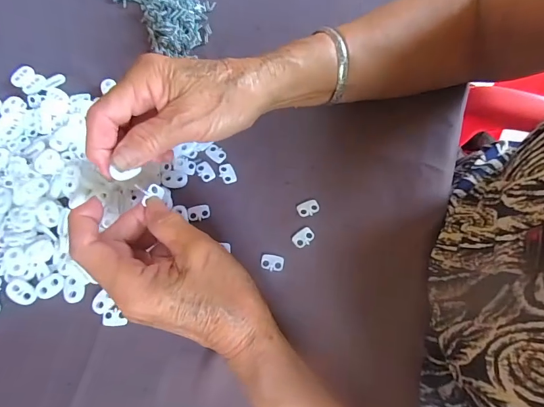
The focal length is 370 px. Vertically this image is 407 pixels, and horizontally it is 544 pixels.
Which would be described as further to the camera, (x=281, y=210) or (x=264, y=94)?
(x=281, y=210)

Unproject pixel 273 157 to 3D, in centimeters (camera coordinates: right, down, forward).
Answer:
(0.1, -4.2, 33.5)

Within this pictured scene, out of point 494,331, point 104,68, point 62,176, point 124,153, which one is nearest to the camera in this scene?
point 494,331

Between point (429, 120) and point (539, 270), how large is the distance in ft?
0.615

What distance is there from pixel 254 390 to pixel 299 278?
10.3 cm

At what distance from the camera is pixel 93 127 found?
230 mm

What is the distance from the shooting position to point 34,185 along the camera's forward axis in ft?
0.983

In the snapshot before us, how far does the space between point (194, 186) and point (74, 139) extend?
113 mm

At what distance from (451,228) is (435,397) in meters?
0.143

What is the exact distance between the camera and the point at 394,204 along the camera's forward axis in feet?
1.073

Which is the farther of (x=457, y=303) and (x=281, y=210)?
(x=281, y=210)

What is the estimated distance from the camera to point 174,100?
0.779ft

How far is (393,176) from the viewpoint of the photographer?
0.334 meters

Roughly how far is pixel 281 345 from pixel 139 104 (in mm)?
177

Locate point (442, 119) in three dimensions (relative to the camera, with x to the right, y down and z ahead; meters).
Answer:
(0.161, -0.080, 0.349)

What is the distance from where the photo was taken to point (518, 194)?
23.5 cm

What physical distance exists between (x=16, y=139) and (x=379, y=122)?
0.327 meters

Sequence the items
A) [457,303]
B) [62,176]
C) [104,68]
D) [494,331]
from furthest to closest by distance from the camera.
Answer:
[104,68] > [62,176] > [457,303] > [494,331]

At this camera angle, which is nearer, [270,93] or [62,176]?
[270,93]

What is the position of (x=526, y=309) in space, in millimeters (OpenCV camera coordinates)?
(133, 56, 193)

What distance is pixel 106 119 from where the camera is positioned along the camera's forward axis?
0.754 feet

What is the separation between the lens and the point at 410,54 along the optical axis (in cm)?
30.7

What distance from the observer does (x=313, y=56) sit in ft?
0.891
